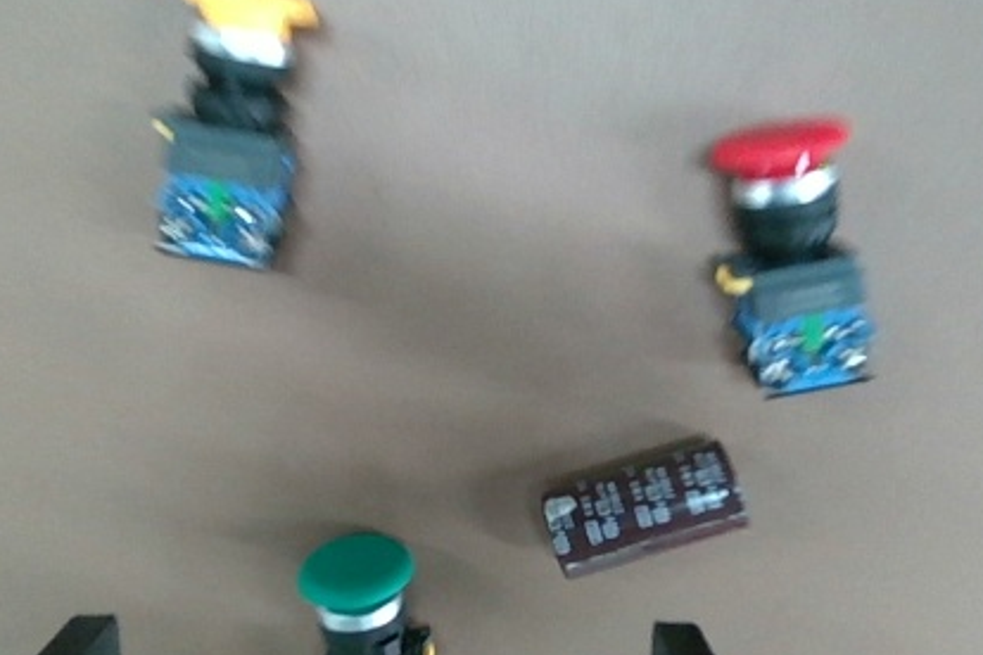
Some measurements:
Query: Is the green-capped button more than 71 millimeters in width?
Result: no
Query: How far is the green-capped button from where the picture was taken, in millimeters?
Result: 301
